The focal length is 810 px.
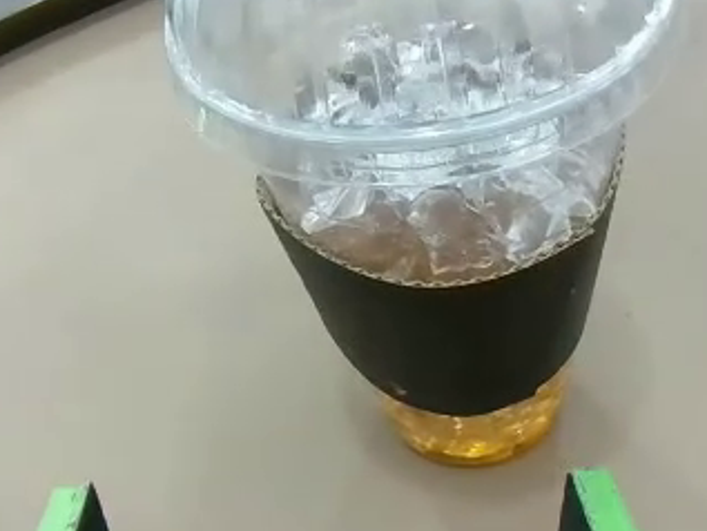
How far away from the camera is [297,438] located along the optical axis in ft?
0.815

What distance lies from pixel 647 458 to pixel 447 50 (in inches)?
6.28

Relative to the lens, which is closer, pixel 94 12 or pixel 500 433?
pixel 500 433

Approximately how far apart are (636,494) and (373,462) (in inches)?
3.09

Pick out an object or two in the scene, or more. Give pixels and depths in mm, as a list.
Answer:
- iced coffee cup (429, 172): 117 mm

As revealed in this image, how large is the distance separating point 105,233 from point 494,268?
8.66 inches

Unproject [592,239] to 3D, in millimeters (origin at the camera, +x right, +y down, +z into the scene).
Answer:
(47, -5, 154)

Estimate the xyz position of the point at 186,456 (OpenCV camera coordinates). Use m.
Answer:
(-0.054, 0.061, 0.250)

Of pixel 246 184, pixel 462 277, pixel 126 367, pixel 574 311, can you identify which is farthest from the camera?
pixel 246 184

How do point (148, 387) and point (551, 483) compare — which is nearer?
point (551, 483)

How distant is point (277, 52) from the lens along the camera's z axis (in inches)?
4.61

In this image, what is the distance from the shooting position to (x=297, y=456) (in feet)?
0.800

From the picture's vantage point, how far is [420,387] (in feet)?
0.606

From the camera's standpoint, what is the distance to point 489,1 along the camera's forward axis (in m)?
0.108

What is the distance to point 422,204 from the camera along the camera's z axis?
0.133 metres

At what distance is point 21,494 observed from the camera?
0.250 meters

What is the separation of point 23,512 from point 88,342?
6.9cm

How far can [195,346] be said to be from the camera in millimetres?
278
